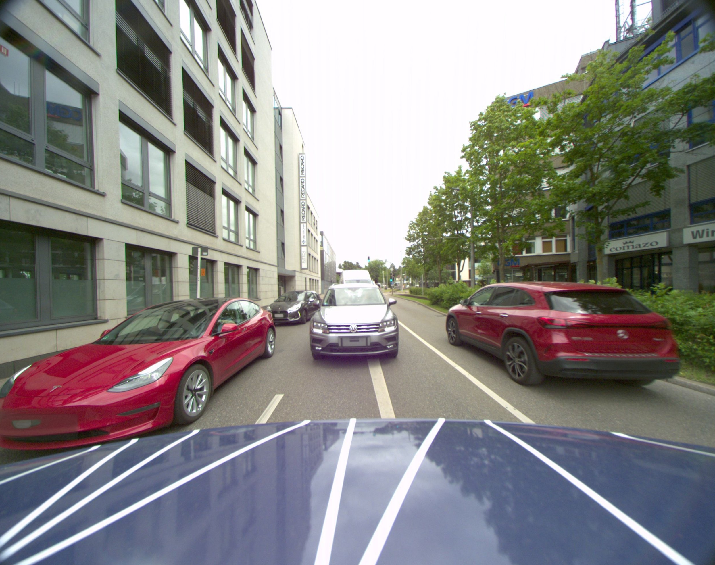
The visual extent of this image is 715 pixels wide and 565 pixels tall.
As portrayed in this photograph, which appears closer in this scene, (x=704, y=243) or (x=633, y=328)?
(x=633, y=328)

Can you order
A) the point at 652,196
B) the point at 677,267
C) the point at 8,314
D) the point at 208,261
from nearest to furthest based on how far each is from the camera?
1. the point at 8,314
2. the point at 208,261
3. the point at 677,267
4. the point at 652,196

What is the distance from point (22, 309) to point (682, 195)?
23.2 meters

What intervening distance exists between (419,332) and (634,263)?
21452 mm

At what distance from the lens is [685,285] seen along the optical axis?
12.4 m

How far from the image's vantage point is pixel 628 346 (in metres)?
2.52

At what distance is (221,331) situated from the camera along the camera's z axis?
4285 mm

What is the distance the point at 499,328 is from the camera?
4504mm

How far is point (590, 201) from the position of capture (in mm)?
12369

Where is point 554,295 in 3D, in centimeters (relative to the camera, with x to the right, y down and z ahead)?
(271, 18, 365)

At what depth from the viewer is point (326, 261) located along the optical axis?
58607 millimetres

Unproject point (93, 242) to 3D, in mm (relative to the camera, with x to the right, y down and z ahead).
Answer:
(-6244, -933, 6091)

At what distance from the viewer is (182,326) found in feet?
15.2

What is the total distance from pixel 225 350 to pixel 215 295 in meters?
8.81

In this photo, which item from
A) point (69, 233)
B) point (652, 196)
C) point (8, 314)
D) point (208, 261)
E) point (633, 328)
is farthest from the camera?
point (652, 196)

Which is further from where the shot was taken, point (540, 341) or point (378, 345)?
point (378, 345)

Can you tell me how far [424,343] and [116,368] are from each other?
21.7ft

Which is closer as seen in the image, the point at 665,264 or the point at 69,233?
the point at 69,233

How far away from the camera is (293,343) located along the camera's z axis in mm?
7986

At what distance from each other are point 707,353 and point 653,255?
66.2 ft

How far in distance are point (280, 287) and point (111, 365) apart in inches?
838

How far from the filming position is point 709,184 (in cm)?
1163

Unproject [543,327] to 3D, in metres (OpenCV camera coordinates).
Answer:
(2.54, 0.61, 3.61)
